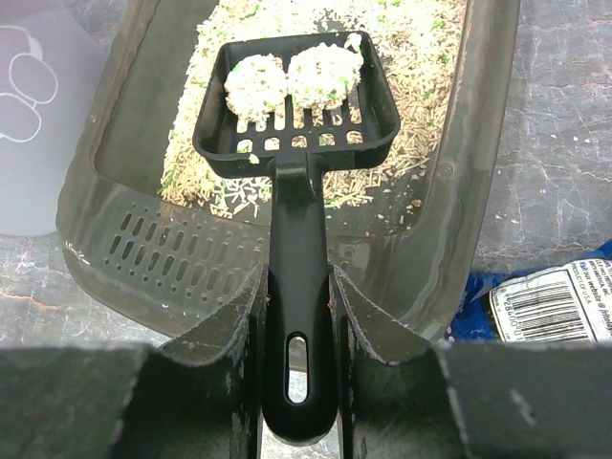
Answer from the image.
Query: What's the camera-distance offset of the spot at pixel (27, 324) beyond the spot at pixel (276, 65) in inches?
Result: roughly 3.2 inches
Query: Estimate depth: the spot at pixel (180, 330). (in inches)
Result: roughly 8.2 inches
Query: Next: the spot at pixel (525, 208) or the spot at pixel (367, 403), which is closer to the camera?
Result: the spot at pixel (367, 403)
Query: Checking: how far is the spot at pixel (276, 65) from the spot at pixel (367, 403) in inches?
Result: roughly 8.4 inches
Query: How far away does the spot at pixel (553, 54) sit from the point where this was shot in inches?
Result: roughly 10.9 inches
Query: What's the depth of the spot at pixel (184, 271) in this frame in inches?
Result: roughly 8.4 inches
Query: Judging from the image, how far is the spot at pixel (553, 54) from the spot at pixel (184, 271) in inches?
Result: roughly 12.0 inches
